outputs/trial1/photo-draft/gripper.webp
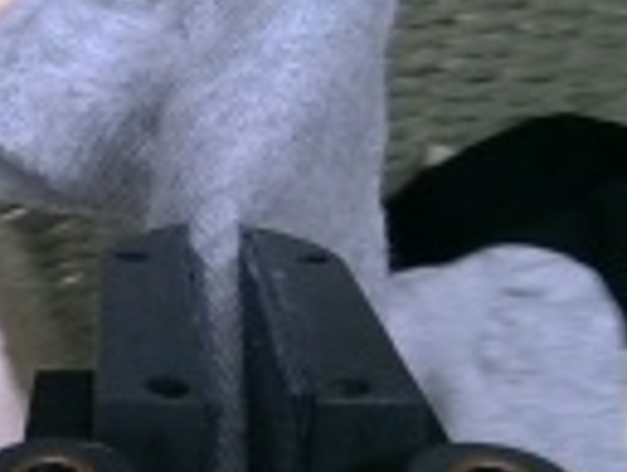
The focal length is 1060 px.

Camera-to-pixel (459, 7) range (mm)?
Looks like 286 mm.
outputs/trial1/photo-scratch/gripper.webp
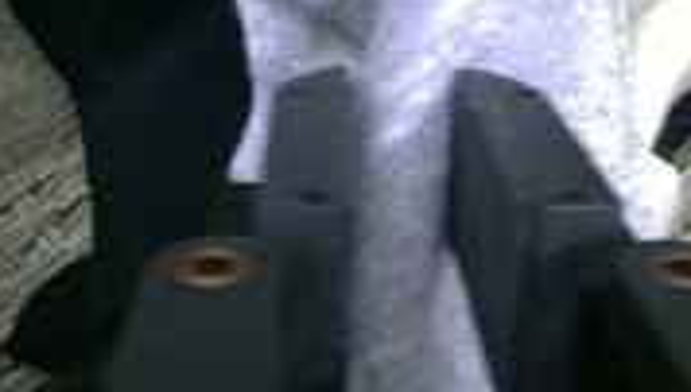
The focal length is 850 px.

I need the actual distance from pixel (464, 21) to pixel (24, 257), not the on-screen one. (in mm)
It's about 113 mm.
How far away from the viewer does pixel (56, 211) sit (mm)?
That's 180 mm.
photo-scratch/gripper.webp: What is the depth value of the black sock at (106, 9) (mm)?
Looks like 166 mm.
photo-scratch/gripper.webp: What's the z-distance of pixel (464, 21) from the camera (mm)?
The depth is 115 mm.
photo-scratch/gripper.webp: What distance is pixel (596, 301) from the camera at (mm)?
81 mm from the camera.
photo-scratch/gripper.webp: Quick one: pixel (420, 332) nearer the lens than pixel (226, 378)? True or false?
False.
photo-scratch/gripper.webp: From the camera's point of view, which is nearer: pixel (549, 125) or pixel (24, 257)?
Pixel (549, 125), I think.
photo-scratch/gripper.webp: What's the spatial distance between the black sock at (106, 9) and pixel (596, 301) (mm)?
It's about 121 mm.
